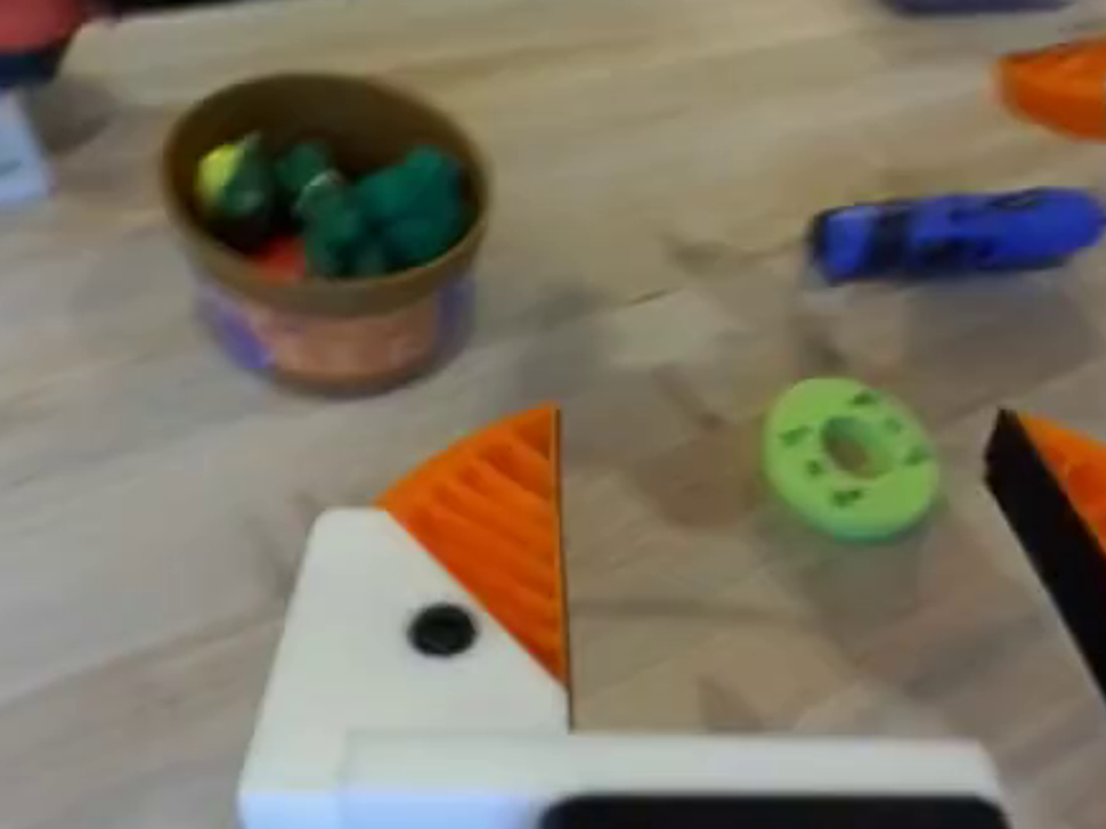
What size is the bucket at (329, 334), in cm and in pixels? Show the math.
Physical size ~ 14.8 cm
Opposite edges: (296, 386), (340, 76)
Size in pixels = sqrt((340 - 296)**2 + (386 - 76)**2) = 313 px
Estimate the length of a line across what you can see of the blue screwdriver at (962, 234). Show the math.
Physical size ~ 4.7 cm
Opposite edges: (958, 193), (966, 272)
Size in pixels = sqrt((966 - 958)**2 + (272 - 193)**2) = 79 px
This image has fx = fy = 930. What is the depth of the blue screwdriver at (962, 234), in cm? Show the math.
Depth = focal length * physical size / size in pixels = 930 * 4.7 / 79 = 55.3 cm
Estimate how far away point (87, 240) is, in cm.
47.3
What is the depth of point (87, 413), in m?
0.42
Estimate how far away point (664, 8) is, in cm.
70.0
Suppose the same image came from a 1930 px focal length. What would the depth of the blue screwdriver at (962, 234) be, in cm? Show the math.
Depth = focal length * physical size / size in pixels = 1930 * 4.7 / 79 = 114.8 cm
